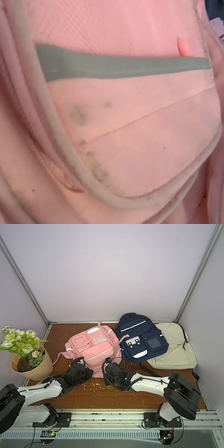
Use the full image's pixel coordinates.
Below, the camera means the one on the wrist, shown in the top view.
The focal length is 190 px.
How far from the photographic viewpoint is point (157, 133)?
11.2 centimetres

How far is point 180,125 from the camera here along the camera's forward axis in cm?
13.8

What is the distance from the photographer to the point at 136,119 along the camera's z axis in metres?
0.098

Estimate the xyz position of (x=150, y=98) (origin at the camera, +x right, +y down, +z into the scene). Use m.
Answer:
(0.018, -0.006, 0.111)

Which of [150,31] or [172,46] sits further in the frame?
[172,46]

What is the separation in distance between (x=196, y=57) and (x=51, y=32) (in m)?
0.148

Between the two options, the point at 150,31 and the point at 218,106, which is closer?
the point at 150,31

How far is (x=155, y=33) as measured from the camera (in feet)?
0.457

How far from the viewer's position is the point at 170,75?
138 mm

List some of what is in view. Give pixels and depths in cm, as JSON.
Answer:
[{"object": "grey strip", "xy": [118, 65], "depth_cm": 8.9}]

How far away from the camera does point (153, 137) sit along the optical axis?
0.353 feet

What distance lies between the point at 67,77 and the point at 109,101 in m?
0.023

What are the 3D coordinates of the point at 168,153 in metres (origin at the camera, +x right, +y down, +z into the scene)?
(0.029, 0.022, 0.117)

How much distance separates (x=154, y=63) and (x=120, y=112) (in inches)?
1.72

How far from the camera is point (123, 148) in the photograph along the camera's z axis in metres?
0.086

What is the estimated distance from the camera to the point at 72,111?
67 millimetres

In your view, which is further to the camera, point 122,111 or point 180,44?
point 180,44

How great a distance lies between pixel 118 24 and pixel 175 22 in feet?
0.285
